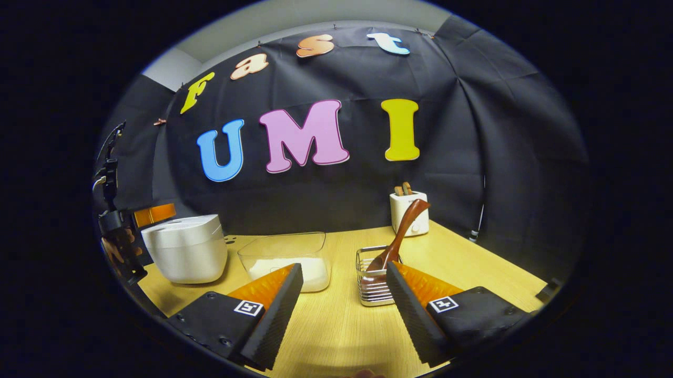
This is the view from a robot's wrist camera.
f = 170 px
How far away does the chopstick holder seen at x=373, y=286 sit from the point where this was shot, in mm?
The camera is 233 millimeters from the chopstick holder seen at x=373, y=286.
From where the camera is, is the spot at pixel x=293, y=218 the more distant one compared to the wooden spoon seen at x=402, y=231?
yes
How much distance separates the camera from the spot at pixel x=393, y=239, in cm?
Approximately 58.5 centimeters.
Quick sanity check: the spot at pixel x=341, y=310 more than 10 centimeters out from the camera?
yes
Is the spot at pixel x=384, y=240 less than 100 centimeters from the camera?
yes
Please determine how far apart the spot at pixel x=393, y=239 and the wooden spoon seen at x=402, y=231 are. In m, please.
Somewhere around 0.361 meters.
